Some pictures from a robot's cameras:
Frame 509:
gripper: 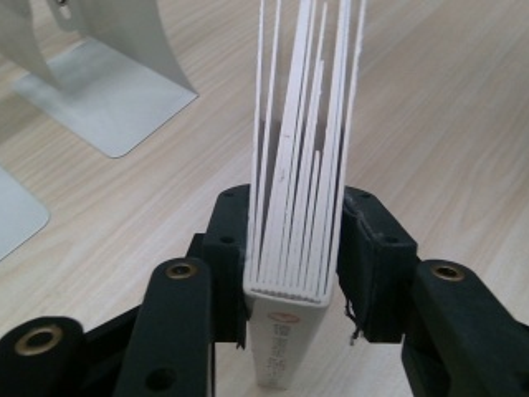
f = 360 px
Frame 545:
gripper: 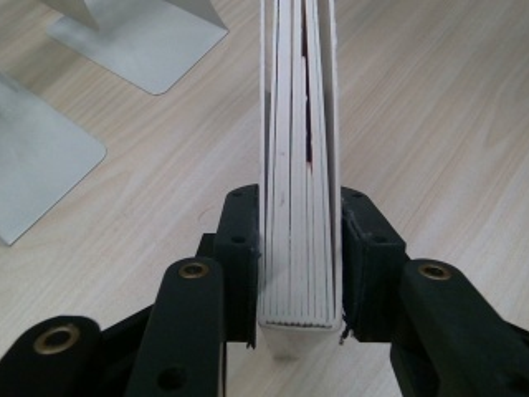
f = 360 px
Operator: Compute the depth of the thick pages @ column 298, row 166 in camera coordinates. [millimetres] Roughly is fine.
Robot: 89 mm
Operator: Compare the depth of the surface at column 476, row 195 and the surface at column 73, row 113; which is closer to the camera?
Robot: The surface at column 476, row 195
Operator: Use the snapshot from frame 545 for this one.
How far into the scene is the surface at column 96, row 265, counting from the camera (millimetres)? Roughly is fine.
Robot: 209 mm
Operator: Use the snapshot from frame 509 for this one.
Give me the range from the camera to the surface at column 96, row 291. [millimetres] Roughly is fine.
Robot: 197 mm
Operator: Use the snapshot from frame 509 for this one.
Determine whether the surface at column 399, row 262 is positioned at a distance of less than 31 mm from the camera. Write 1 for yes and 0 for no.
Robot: 0
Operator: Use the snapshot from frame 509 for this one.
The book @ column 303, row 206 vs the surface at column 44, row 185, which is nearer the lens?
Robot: The book @ column 303, row 206
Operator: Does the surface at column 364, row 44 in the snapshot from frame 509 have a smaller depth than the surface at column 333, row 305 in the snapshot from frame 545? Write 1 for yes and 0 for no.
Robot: 0
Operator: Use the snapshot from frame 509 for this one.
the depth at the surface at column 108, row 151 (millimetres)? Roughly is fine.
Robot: 251 mm
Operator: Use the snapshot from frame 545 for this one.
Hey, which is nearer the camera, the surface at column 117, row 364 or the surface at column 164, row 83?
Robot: The surface at column 117, row 364
